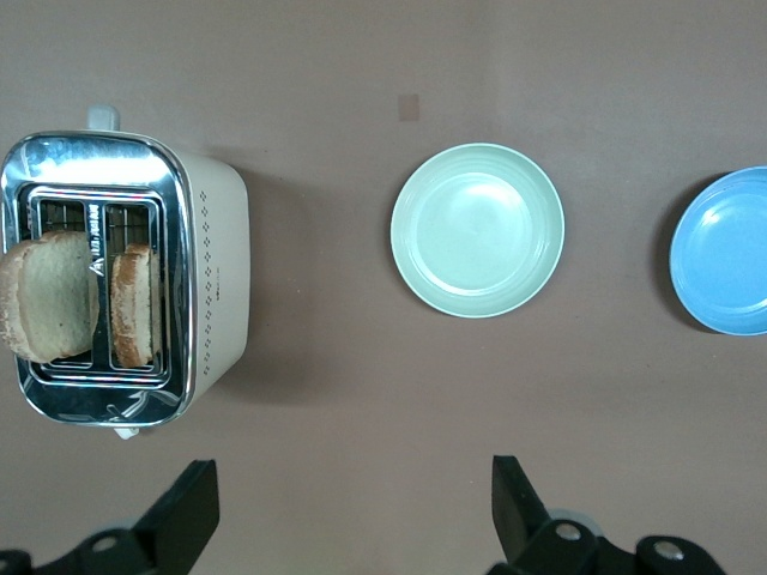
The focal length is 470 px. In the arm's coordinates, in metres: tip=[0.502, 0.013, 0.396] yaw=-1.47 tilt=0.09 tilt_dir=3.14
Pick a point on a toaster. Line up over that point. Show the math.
Toaster: pixel (104, 182)
Spot straight below the gripper: (381, 286)
Error right in the image ≈ -0.214 m
Error up in the image ≈ 0.118 m
Image right, in the arm's axes = (cos(yaw), sin(yaw)) = (cos(-1.47), sin(-1.47)) = (0.101, -0.995)
Image up, in the arm's axes = (-sin(yaw), cos(yaw)) = (0.995, 0.101)
Move = error right * image right + error up * image up = -0.214 * (0.101, -0.995) + 0.118 * (0.995, 0.101) = (0.096, 0.225) m
New position = tip + move = (0.502, 0.013) + (0.096, 0.225) = (0.598, 0.238) m
Distance to move = sqrt(0.096^2 + 0.225^2) = 0.245 m
Lined up before moving (within 0.02 m)? 0.245 >= 0.02, so no
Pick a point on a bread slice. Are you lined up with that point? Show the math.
Bread slice: pixel (49, 288)
Spot straight below the gripper: (381, 286)
Error right in the image ≈ -0.256 m
Error up in the image ≈ 0.037 m
Image right, in the arm's axes = (cos(yaw), sin(yaw)) = (cos(-1.47), sin(-1.47)) = (0.101, -0.995)
Image up, in the arm's axes = (-sin(yaw), cos(yaw)) = (0.995, 0.101)
Move = error right * image right + error up * image up = -0.256 * (0.101, -0.995) + 0.037 * (0.995, 0.101) = (0.011, 0.258) m
New position = tip + move = (0.502, 0.013) + (0.011, 0.258) = (0.513, 0.271) m
Distance to move = sqrt(0.011^2 + 0.258^2) = 0.258 m
Lined up (within 0.02 m)? 0.258 >= 0.02, so no
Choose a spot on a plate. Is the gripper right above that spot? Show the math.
Plate: pixel (477, 218)
Spot straight below the gripper: (381, 286)
Error right in the image ≈ 0.115 m
Error up in the image ≈ 0.079 m
Image right, in the arm's axes = (cos(yaw), sin(yaw)) = (cos(-1.47), sin(-1.47)) = (0.101, -0.995)
Image up, in the arm's axes = (-sin(yaw), cos(yaw)) = (0.995, 0.101)
Move = error right * image right + error up * image up = 0.115 * (0.101, -0.995) + 0.079 * (0.995, 0.101) = (0.090, -0.106) m
New position = tip + move = (0.502, 0.013) + (0.090, -0.106) = (0.592, -0.093) m
Distance to move = sqrt(0.090^2 + (-0.106)^2) = 0.139 m
Lined up (within 0.02 m)? 0.139 >= 0.02, so no
